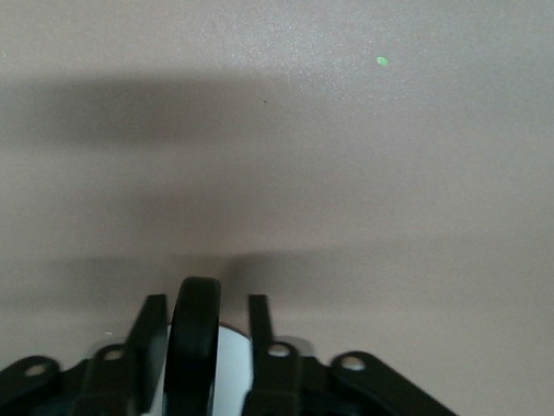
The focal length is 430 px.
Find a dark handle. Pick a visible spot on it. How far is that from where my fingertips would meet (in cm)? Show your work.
Where the fingertips would meet: pixel (206, 318), depth ≈ 16.4 cm
Dark handle: pixel (197, 332), depth ≈ 14.9 cm
Ahead = object depth - fingertip depth = 14.9 - 16.4 = -1.5 cm
Right of the fingertips ≈ -0.2 cm
Down from the fingertips ≈ 0.0 cm
Total distance = sqrt(ahead^2 + right^2 + down^2) = sqrt((-1.5)^2 + (-0.2)^2 + 0.0^2) = 1.5 cm
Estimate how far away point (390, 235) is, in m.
0.203
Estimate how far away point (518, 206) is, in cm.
20.1
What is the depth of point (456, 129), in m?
0.194
